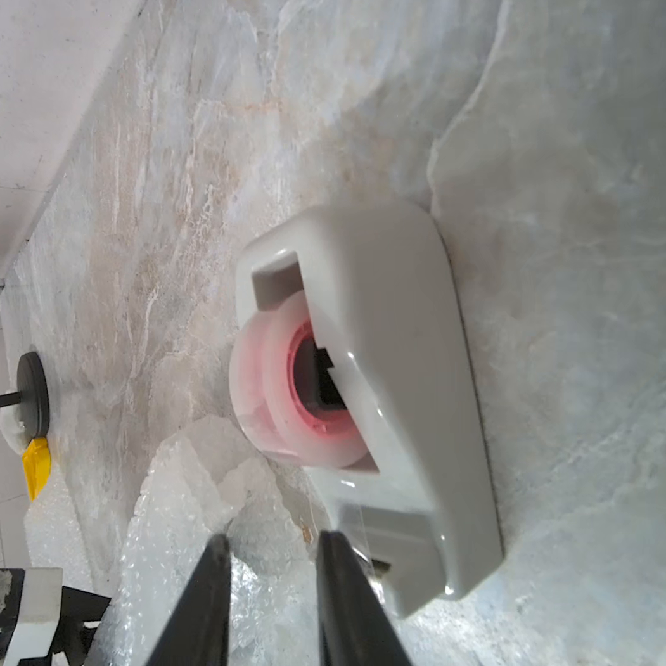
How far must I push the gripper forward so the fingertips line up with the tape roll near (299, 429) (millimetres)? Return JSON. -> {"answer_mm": 31}
